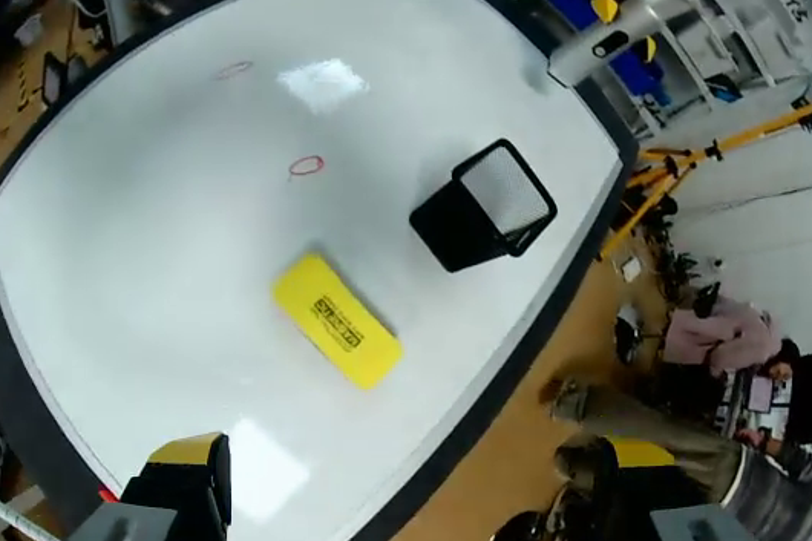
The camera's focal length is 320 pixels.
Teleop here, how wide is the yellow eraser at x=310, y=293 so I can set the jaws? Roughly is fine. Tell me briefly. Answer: 5 cm, roughly.
